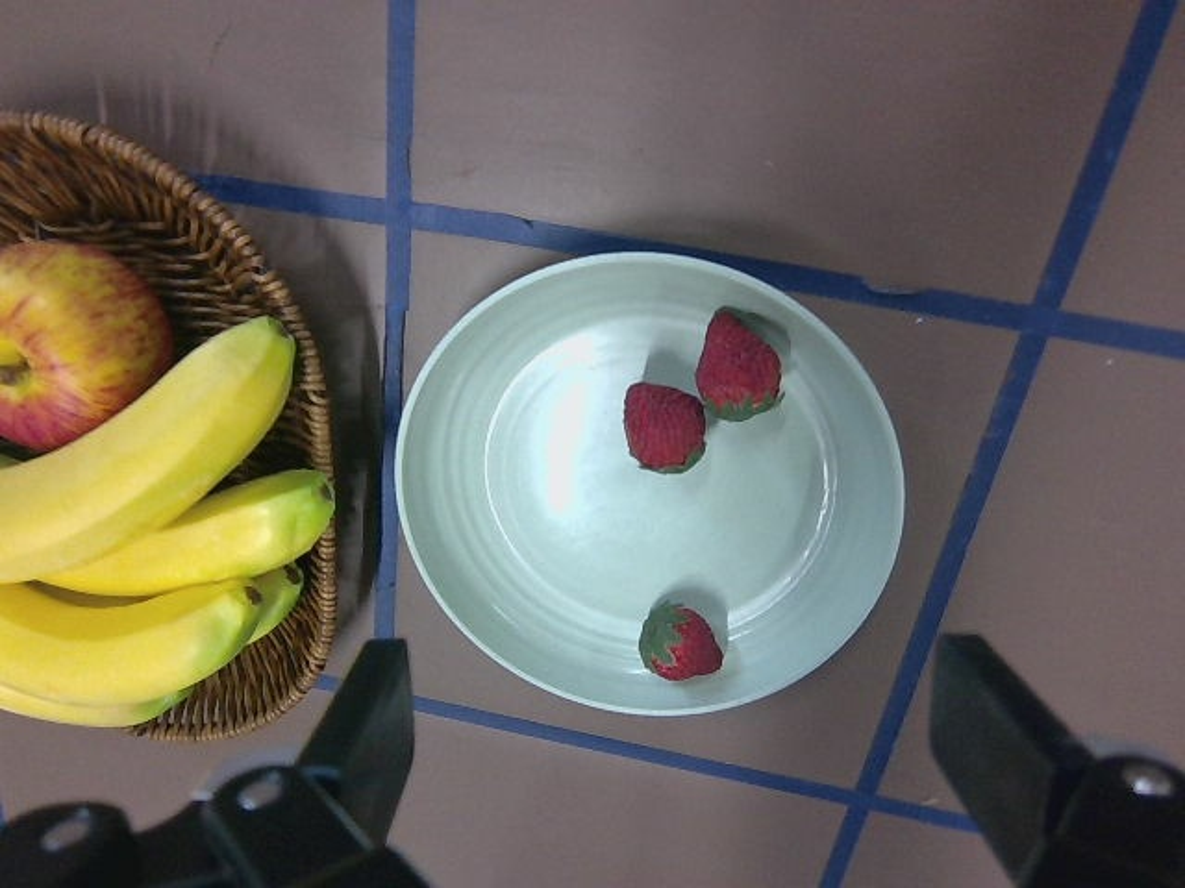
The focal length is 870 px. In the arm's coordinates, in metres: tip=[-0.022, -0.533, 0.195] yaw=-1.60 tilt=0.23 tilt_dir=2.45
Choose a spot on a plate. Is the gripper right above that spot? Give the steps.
Plate: at (545, 541)
Spot straight below the gripper: (711, 383)
Offset right in the picture ≈ -0.069 m
Offset up in the picture ≈ -0.079 m
Picture right, in the arm's axes = (cos(yaw), sin(yaw)) = (cos(-1.60), sin(-1.60)) = (-0.029, -1.000)
Picture up, in the arm's axes = (-sin(yaw), cos(yaw)) = (1.000, -0.029)
Move = offset right × picture right + offset up × picture up = -0.069 × (-0.029, -1.000) + (-0.079) × (1.000, -0.029) = (-0.077, 0.071) m
Target = tip + move = (-0.022, -0.533) + (-0.077, 0.071) = (-0.099, -0.462) m
Length of the move = √((-0.077)² + 0.071²) = 0.105 m
Lined up (within 0.02 m)? 0.105 ≥ 0.02, so no
